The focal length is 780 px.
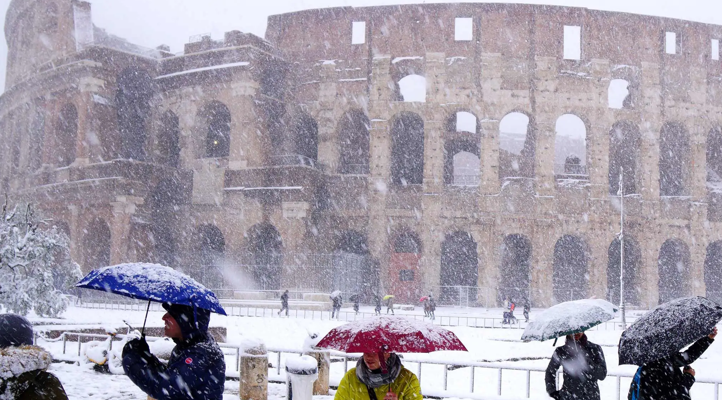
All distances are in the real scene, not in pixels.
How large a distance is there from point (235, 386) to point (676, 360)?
811 cm

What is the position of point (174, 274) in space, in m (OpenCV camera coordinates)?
(-1.08, 0.43, 4.69)

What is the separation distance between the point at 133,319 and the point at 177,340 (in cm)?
2203

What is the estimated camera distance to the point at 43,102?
4178 cm

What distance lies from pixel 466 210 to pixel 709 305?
30681 millimetres

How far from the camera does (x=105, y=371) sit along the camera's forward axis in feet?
44.6

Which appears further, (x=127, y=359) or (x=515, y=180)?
(x=515, y=180)

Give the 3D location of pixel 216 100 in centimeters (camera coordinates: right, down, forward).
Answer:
(-689, -481, 3842)

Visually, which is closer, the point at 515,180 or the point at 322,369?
the point at 322,369

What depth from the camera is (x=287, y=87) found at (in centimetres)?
3913

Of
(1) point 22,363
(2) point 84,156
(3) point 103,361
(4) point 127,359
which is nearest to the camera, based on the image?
(1) point 22,363

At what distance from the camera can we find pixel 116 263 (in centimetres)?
3871

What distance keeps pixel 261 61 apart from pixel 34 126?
545 inches

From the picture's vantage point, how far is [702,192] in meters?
36.0

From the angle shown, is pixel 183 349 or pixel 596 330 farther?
pixel 596 330

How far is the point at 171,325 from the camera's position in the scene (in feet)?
14.1

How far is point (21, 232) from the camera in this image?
2353 centimetres

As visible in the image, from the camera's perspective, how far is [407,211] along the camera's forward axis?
1422 inches

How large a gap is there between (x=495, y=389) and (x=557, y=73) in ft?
83.9

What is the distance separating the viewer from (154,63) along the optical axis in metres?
41.1

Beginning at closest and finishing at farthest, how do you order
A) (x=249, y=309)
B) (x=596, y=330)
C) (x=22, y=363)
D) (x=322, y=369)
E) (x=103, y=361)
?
(x=22, y=363) < (x=322, y=369) < (x=103, y=361) < (x=596, y=330) < (x=249, y=309)

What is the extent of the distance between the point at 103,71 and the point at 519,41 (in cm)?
2020

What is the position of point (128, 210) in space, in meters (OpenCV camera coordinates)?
(-10.79, 0.46, 37.80)
